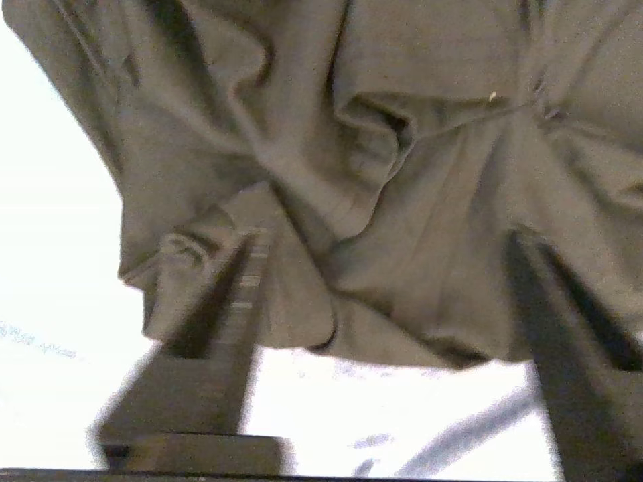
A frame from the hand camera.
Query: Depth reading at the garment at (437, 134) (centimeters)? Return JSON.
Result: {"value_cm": 18.7}
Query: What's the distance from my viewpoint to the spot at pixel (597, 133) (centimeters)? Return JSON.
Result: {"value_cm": 19.8}
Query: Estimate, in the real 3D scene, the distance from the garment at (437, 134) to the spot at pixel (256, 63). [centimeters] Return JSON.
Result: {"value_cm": 8.2}
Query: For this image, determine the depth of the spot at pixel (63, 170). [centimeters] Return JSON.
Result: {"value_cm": 18.6}
